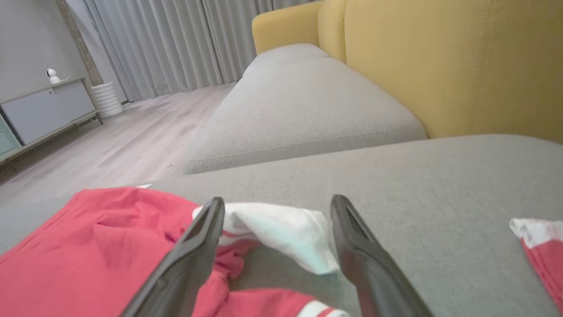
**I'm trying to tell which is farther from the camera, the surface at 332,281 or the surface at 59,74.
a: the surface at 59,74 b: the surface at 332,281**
a

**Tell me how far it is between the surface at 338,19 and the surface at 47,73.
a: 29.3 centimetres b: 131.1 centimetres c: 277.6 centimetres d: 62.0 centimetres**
c

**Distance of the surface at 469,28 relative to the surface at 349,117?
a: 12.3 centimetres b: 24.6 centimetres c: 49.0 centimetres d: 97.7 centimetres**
b

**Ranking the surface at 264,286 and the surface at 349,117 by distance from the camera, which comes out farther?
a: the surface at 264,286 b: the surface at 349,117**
b

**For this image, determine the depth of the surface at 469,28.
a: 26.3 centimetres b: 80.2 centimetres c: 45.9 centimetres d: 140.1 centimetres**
c

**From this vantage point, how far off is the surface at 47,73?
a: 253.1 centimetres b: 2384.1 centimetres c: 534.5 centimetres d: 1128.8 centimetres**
a

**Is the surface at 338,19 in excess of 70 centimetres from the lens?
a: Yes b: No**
a

